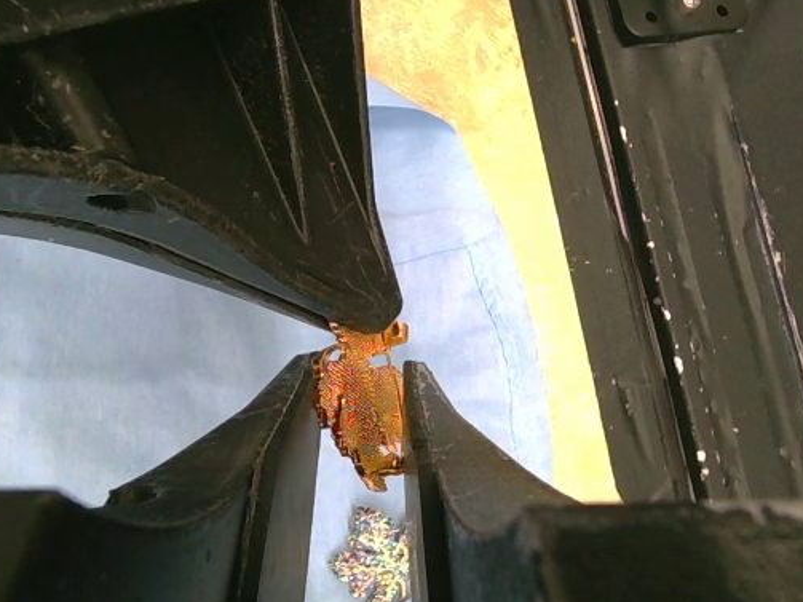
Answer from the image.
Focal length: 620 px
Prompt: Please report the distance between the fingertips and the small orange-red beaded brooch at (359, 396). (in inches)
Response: Approx. 0.5 in.

